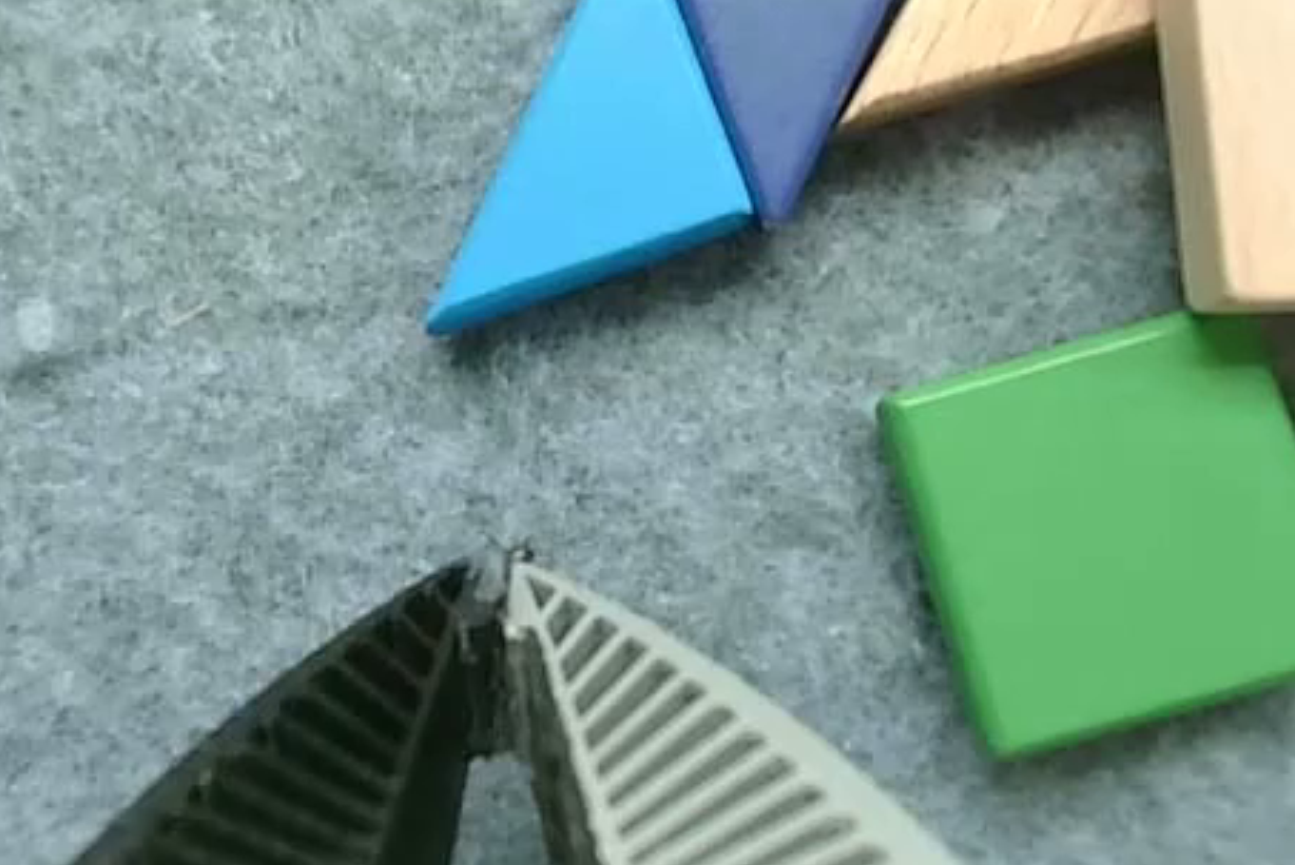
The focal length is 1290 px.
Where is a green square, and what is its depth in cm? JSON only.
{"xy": [1119, 526], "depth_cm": 11.8}
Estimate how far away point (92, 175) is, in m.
0.141
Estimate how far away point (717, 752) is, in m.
0.096
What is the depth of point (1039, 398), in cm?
11.9
